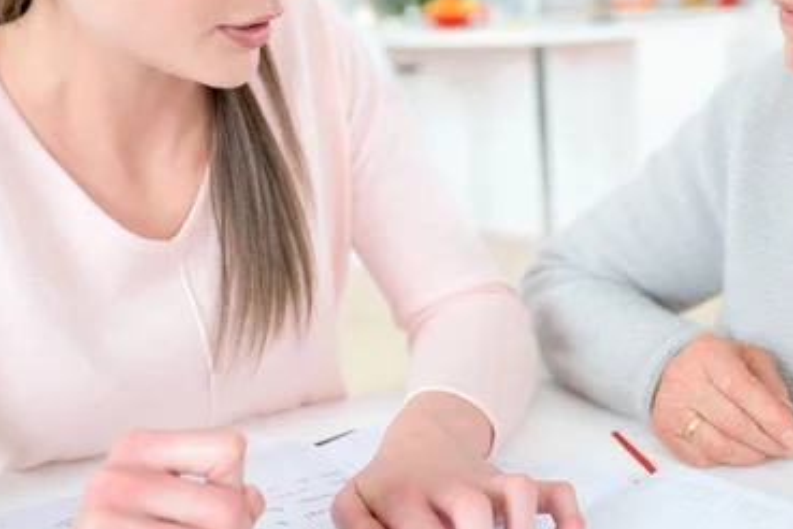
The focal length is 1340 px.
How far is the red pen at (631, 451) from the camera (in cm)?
114.7
